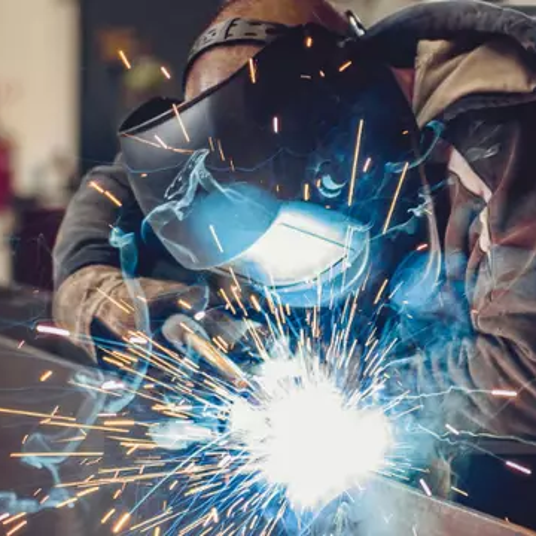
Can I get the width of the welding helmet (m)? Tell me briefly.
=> The true width of the welding helmet is 0.27 m.
